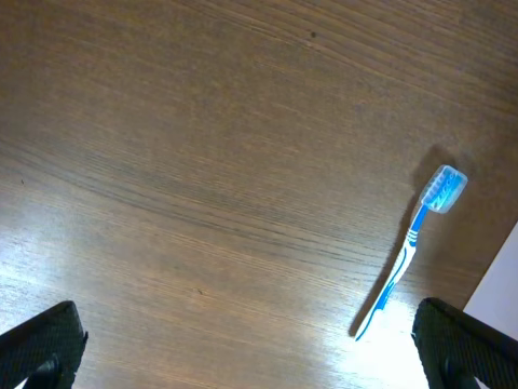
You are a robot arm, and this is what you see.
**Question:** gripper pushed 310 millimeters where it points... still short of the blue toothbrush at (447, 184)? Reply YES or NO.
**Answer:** NO

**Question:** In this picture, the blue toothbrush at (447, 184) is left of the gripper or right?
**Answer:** Right

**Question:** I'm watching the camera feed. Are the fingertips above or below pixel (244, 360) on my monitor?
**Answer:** Above

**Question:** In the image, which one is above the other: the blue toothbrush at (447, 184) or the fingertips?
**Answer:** The blue toothbrush at (447, 184)

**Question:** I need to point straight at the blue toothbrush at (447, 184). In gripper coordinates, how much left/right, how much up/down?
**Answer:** Right: 155 millimeters, then down: 41 millimeters

